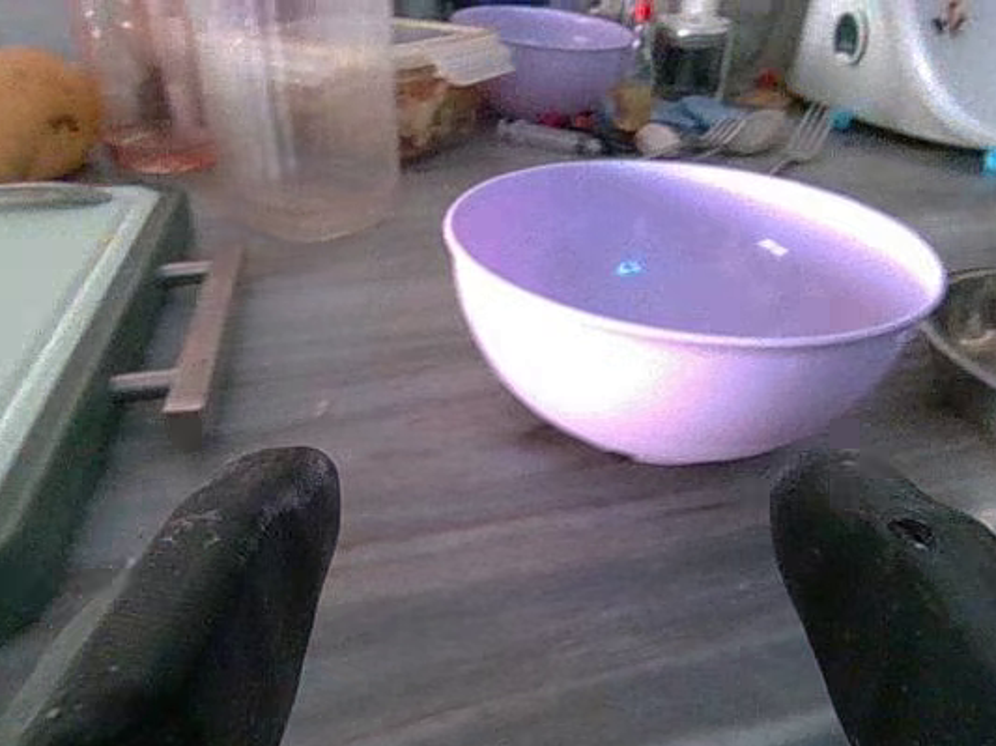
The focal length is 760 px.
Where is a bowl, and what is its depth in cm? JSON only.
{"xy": [688, 298], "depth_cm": 27.1}
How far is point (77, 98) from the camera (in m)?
0.420
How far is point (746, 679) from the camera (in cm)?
16.5
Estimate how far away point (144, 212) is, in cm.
33.5
